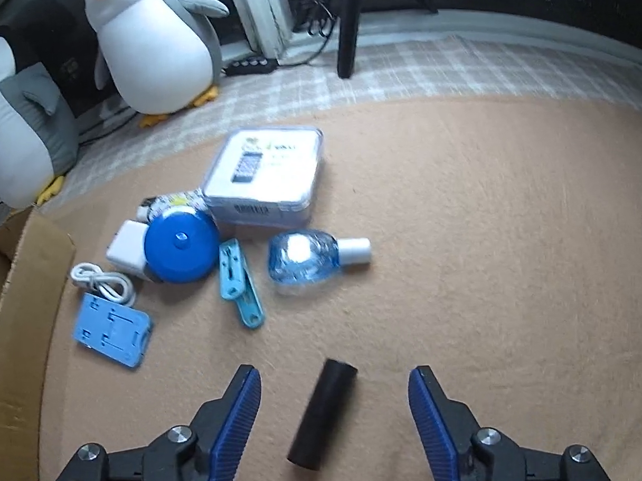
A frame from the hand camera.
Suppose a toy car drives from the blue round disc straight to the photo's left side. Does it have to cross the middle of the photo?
No.
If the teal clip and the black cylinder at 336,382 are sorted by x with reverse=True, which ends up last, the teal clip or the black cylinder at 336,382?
The teal clip.
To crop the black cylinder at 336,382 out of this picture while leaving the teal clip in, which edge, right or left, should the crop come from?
Right.
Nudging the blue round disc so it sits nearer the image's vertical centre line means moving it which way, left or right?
Right.
